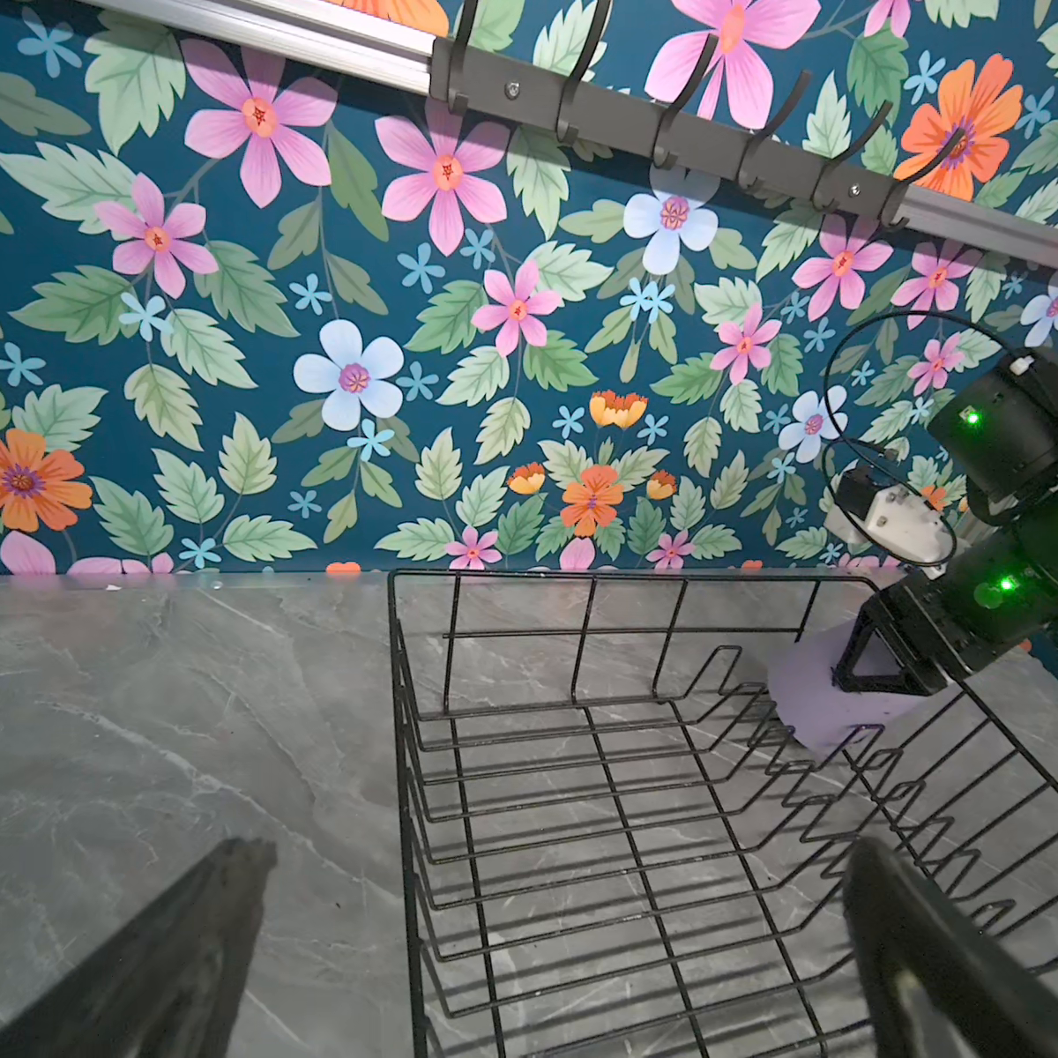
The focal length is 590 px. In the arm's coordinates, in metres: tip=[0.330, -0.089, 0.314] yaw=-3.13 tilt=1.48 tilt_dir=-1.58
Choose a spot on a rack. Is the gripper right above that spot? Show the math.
Rack: pixel (627, 831)
Where the gripper would land: below the image
Gap right in the image ≈ 0.117 m
Gap up in the image ≈ 0.199 m
Image right, in the arm's axes = (cos(yaw), sin(yaw)) = (cos(-3.13), sin(-3.13)) = (-1.000, -0.012)
Image up, in the arm's axes = (-sin(yaw), cos(yaw)) = (0.012, -1.000)
Move = gap right × image right + gap up × image up = 0.117 × (-1.000, -0.012) + 0.199 × (0.012, -1.000) = (-0.115, -0.200) m
Target = tip + move = (0.330, -0.089) + (-0.115, -0.200) = (0.215, -0.289) m
Distance to move = √((-0.115)² + (-0.200)²) = 0.231 m
Lined up (within 0.02 m)? 0.231 ≥ 0.02, so no
